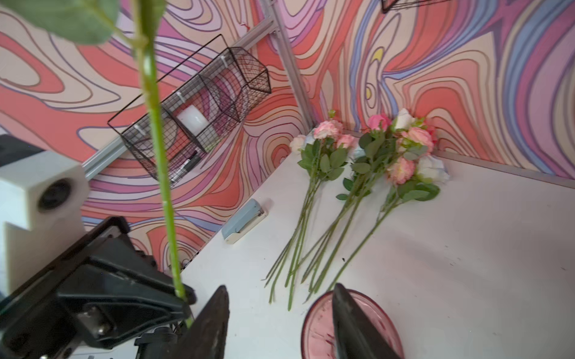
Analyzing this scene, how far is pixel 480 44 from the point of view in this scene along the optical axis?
0.40 m

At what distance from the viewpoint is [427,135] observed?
0.49 metres

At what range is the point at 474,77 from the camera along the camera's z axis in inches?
17.25

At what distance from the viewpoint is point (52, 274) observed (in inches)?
5.11

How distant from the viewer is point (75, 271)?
0.13m

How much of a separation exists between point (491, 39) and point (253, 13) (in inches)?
22.32

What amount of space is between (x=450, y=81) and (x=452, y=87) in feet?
0.04

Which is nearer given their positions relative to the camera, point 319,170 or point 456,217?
point 456,217

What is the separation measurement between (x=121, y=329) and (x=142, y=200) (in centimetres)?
50.6

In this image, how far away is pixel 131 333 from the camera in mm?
153

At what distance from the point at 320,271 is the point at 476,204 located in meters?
0.35

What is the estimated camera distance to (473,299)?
35.8 centimetres

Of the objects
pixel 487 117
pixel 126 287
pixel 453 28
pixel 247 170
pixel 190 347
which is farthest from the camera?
pixel 247 170

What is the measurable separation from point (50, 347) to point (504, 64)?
69.4 centimetres

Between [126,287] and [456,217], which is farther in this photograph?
[456,217]

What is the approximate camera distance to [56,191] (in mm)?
115

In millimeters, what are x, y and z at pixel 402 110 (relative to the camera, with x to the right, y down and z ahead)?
(306, -172, 562)

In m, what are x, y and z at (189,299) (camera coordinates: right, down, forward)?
(-0.078, 0.089, 0.158)

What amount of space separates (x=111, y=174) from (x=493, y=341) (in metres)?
0.82

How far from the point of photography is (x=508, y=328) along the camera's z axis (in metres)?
0.33

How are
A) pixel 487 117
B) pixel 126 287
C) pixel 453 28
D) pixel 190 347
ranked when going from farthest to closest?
pixel 487 117 > pixel 453 28 > pixel 126 287 > pixel 190 347

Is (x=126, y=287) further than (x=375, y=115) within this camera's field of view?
No

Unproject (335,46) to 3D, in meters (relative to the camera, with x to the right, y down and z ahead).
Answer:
(0.136, -0.358, 0.594)
